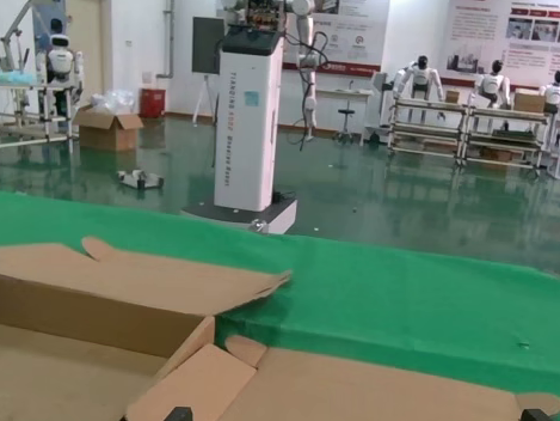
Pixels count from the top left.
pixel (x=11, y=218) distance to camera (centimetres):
81.5
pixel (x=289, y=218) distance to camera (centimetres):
295.3
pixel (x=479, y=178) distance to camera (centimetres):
518.5
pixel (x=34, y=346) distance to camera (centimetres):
46.5
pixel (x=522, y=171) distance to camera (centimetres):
562.2
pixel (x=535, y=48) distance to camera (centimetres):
588.3
